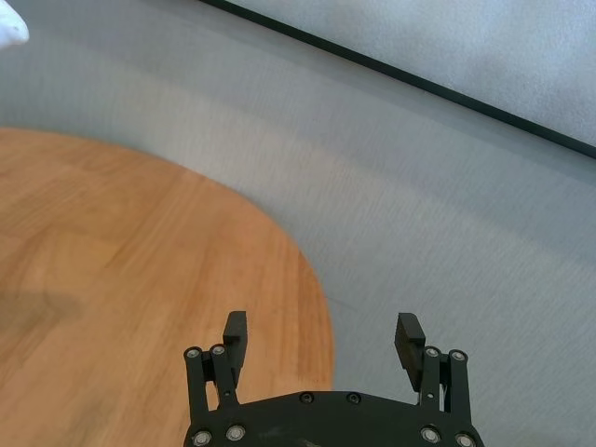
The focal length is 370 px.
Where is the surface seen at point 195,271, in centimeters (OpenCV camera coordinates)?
(-10.9, 4.9, 39.0)

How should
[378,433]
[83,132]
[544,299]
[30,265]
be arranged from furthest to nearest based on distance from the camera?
[83,132] > [544,299] > [30,265] > [378,433]

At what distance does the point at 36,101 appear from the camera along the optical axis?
0.623m

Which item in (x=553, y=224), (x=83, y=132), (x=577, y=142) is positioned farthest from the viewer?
(x=83, y=132)

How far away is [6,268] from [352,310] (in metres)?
0.475

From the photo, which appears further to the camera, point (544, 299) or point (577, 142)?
point (544, 299)

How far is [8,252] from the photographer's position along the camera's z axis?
327 mm

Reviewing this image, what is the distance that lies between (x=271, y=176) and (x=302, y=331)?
10.79 inches

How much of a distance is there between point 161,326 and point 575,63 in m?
0.503

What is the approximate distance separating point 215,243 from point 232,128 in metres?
0.200

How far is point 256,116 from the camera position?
53.6 cm

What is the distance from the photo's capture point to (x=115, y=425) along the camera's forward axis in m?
0.235

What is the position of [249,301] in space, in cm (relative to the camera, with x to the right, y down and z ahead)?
(-5.0, 7.8, 37.8)

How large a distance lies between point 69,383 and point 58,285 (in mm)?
101

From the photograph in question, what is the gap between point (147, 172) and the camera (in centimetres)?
54.2

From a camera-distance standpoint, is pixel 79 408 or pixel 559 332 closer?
pixel 79 408

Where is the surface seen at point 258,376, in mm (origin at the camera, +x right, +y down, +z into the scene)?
(-33, 125, 303)

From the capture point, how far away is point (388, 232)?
0.553 m

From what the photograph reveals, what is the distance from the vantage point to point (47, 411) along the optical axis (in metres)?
0.229

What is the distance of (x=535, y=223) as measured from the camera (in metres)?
0.493

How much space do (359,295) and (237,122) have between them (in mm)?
336

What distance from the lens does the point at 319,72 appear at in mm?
489
